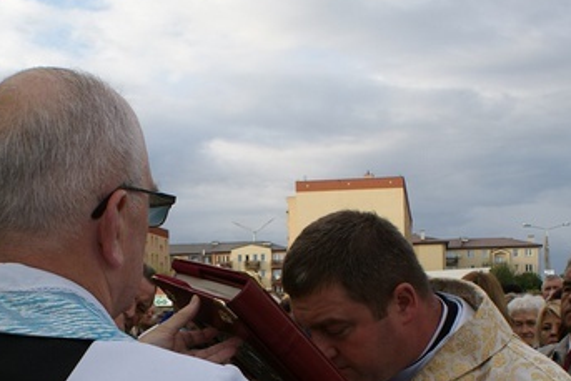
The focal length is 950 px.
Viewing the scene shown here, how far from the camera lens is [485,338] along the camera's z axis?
253 centimetres

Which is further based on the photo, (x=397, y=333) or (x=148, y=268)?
(x=148, y=268)

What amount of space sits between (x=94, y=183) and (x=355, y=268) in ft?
3.49

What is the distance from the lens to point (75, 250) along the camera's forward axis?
5.29ft

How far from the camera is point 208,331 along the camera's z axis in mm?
2220

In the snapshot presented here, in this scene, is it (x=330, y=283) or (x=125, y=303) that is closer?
(x=125, y=303)

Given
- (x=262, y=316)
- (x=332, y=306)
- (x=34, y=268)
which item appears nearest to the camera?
(x=34, y=268)

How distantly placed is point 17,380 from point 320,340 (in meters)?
1.27

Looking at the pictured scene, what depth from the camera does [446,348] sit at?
8.32 ft

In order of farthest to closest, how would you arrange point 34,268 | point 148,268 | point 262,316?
1. point 148,268
2. point 262,316
3. point 34,268

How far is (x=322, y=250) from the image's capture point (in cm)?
255

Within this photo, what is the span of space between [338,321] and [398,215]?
77469 millimetres

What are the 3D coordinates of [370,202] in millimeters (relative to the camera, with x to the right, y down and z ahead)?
(7055, 991, 80016)

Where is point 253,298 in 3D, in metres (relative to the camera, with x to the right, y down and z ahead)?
(-0.06, 0.22, 1.89)

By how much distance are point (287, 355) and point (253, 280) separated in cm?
20

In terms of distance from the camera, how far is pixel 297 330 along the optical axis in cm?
192

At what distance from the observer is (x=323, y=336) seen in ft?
8.39

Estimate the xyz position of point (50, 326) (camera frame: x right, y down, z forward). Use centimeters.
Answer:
(-36, 21, 145)

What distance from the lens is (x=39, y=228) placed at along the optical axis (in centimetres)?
160

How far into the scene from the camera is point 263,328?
189 cm

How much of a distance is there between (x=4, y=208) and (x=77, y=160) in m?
0.15

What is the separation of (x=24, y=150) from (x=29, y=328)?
0.31 metres

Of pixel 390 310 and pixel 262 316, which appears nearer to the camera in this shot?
pixel 262 316
